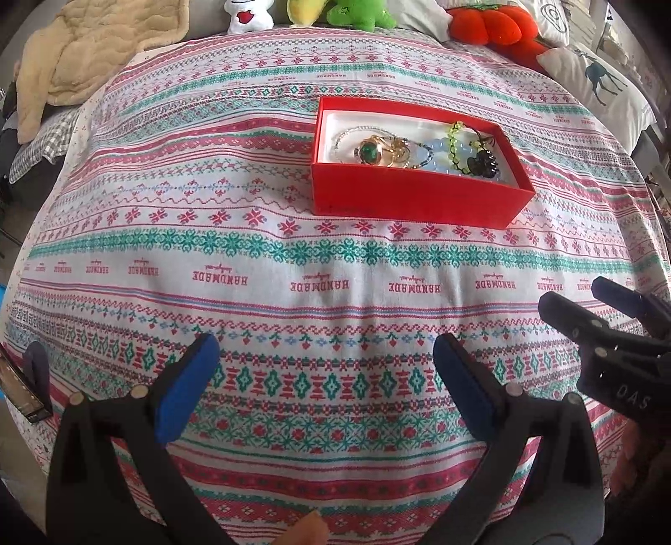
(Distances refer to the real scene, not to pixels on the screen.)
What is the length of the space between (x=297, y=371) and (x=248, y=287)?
6.4 cm

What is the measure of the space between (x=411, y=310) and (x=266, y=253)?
0.107 metres

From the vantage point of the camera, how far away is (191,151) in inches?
8.65

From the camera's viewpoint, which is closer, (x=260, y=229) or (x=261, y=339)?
(x=261, y=339)

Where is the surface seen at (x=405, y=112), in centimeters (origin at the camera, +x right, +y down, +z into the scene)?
(7.4, -13.8, 19.8)

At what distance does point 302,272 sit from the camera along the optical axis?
18.2 centimetres

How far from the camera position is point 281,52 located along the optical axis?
30.8 cm

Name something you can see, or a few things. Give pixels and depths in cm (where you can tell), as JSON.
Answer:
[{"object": "red box", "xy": [414, 201], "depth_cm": 17.9}, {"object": "yellow-green bead string", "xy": [452, 141]}]

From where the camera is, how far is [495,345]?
0.497ft

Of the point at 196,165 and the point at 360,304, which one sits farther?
the point at 196,165

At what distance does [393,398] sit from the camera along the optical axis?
0.139 m

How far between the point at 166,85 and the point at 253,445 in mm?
511

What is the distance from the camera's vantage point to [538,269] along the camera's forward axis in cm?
17.6

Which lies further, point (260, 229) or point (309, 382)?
point (260, 229)

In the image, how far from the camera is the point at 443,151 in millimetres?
185

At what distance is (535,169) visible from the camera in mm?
224

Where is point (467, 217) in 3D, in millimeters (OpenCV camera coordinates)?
(120, -39, 190)

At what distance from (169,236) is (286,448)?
0.168 meters
